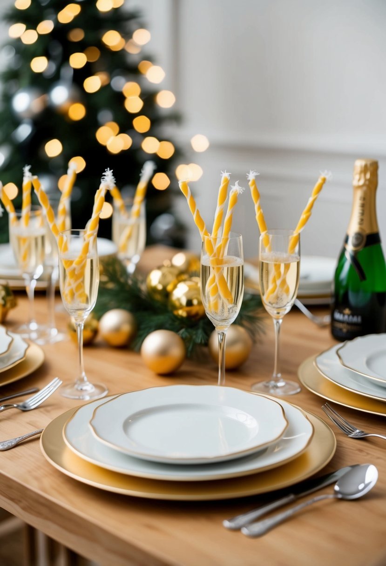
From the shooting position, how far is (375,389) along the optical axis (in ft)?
3.02

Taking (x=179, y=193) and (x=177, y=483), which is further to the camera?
(x=179, y=193)

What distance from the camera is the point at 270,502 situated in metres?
0.68

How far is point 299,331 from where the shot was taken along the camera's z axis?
132 centimetres

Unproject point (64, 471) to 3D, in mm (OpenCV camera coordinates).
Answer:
(-145, 213, 709)

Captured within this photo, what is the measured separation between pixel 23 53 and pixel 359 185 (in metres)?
2.38

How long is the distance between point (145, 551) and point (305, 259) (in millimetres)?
1165

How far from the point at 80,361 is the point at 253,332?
0.37 meters

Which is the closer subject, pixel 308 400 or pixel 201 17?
pixel 308 400

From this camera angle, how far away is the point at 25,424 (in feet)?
2.92

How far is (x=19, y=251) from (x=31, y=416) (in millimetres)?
452

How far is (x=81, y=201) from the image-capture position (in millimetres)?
3098

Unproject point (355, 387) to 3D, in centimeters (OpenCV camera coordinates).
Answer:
(24, 16, 93)

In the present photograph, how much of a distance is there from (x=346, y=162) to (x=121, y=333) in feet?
7.51

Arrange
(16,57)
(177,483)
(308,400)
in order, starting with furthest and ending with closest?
(16,57) > (308,400) > (177,483)

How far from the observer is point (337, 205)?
3277 mm

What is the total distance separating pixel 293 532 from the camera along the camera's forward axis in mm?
624

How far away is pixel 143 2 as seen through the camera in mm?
3928

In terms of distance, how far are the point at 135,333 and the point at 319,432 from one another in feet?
1.65

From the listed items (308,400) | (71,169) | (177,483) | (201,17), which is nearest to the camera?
(177,483)

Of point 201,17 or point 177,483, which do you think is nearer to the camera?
point 177,483

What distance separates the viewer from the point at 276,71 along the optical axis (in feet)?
11.3

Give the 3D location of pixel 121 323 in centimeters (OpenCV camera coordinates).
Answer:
(-14, 8, 121)
